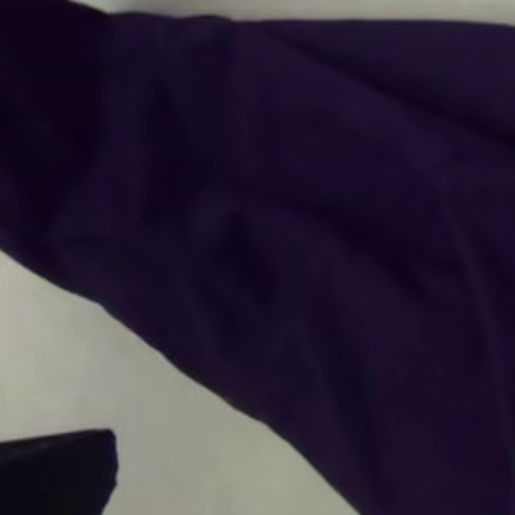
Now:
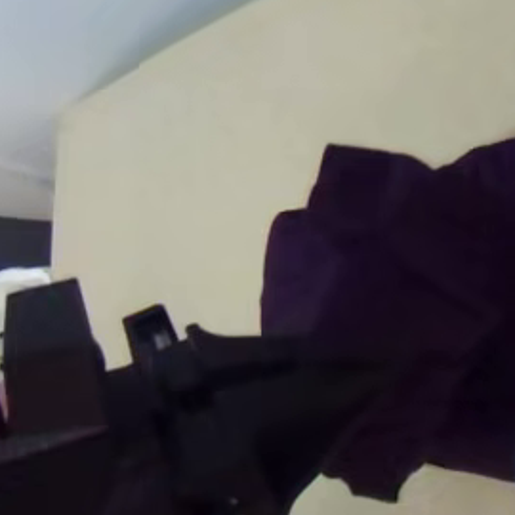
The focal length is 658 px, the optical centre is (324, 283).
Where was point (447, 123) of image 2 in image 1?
out of view
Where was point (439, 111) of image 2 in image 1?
out of view
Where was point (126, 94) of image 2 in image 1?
out of view
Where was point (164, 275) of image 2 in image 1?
hidden
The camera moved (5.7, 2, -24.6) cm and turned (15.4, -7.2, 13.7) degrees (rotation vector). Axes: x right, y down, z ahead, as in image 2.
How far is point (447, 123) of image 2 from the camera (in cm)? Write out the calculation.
Match in image 1: out of view, so can't triangulate
Estimated depth ≈ 39.5 cm
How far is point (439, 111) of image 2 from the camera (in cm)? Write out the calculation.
Match in image 1: out of view, so can't triangulate
Estimated depth ≈ 40.0 cm
